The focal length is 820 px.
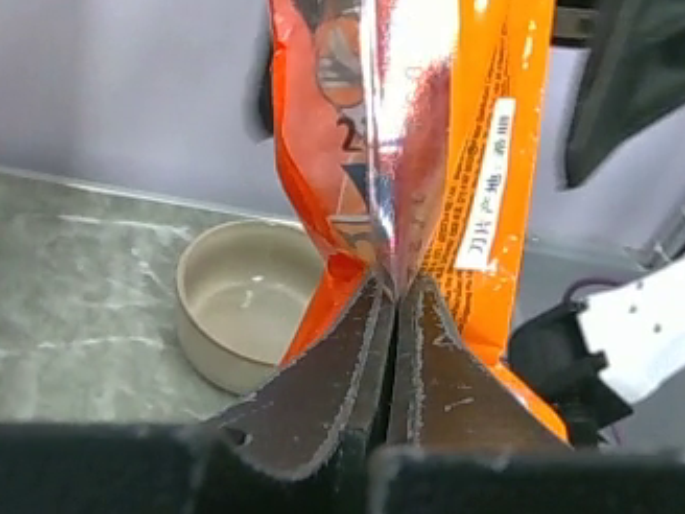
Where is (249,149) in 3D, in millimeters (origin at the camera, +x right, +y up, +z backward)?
(-84, 100, -765)

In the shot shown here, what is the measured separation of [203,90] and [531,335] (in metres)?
0.356

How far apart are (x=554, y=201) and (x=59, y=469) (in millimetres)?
849

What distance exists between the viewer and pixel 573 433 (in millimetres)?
541

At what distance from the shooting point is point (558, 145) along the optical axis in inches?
31.26

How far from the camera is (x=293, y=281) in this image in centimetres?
68.9

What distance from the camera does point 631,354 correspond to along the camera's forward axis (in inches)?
20.19

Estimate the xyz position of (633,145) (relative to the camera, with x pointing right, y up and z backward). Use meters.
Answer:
(0.297, 0.114, -0.803)

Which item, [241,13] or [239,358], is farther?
[241,13]

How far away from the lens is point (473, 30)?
0.135 meters

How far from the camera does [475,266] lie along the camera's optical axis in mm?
149

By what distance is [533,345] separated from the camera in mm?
560

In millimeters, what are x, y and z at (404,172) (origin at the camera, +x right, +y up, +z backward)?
(11, 14, -138)

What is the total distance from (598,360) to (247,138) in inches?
15.27

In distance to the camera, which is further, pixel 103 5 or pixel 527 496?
pixel 103 5

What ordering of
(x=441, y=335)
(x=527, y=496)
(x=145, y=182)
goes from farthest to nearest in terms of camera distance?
(x=145, y=182) → (x=441, y=335) → (x=527, y=496)

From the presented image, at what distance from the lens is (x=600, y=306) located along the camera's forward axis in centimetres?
53.8

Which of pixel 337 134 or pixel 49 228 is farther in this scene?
pixel 49 228

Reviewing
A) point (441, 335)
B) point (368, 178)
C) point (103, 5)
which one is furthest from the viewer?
point (103, 5)

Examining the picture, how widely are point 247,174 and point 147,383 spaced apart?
0.821 feet

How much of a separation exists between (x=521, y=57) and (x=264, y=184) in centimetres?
66.8

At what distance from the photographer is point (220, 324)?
65.5 centimetres

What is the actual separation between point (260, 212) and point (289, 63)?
0.681 metres
